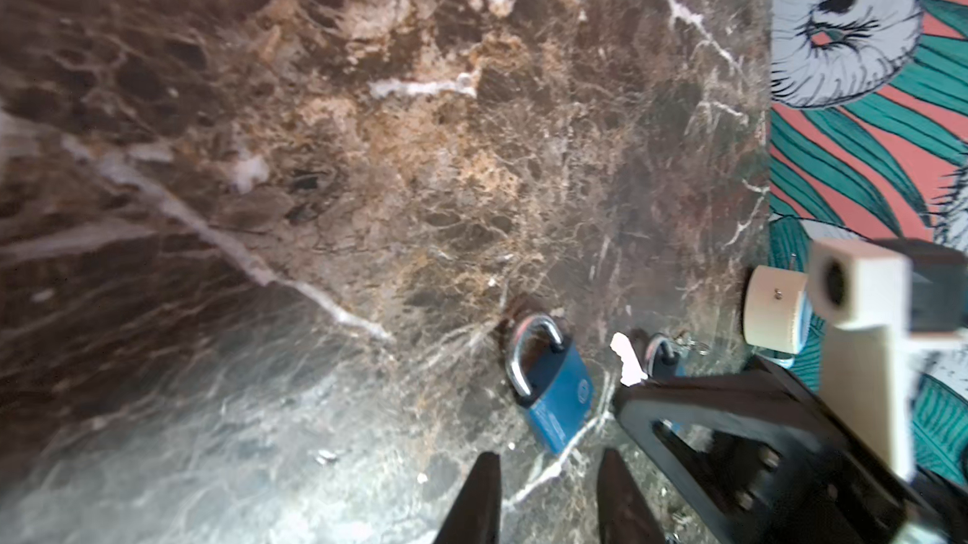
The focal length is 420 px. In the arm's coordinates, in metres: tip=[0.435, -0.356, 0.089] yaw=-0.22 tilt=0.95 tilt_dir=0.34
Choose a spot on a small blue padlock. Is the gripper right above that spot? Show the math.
Small blue padlock: pixel (553, 390)
Where the gripper would land: (382, 397)
Offset right in the image ≈ 0.072 m
Offset up in the image ≈ -0.015 m
Image right, in the arm's axes = (cos(yaw), sin(yaw)) = (cos(-0.22), sin(-0.22)) = (0.976, -0.218)
Image up, in the arm's axes = (-sin(yaw), cos(yaw)) = (0.218, 0.976)
Move = offset right × image right + offset up × image up = 0.072 × (0.976, -0.218) + (-0.015) × (0.218, 0.976) = (0.067, -0.030) m
Goal = tip + move = (0.435, -0.356) + (0.067, -0.030) = (0.502, -0.386) m
Length of the move = √(0.067² + (-0.030)²) = 0.073 m
Lined up (within 0.02 m)? 0.073 ≥ 0.02, so no
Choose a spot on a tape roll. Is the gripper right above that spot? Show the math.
Tape roll: pixel (776, 312)
Where the gripper would land: (382, 397)
Offset right in the image ≈ 0.414 m
Offset up in the image ≈ -0.032 m, ignoring height (the point only appears above the landing spot because of the viewpoint)
Image right, in the arm's axes = (cos(yaw), sin(yaw)) = (cos(-0.22), sin(-0.22)) = (0.976, -0.218)
Image up, in the arm's axes = (-sin(yaw), cos(yaw)) = (0.218, 0.976)
Move = offset right × image right + offset up × image up = 0.414 × (0.976, -0.218) + (-0.032) × (0.218, 0.976) = (0.397, -0.121) m
Goal = tip + move = (0.435, -0.356) + (0.397, -0.121) = (0.832, -0.477) m
Length of the move = √(0.397² + (-0.121)²) = 0.415 m
Lined up (within 0.02 m)? 0.415 ≥ 0.02, so no
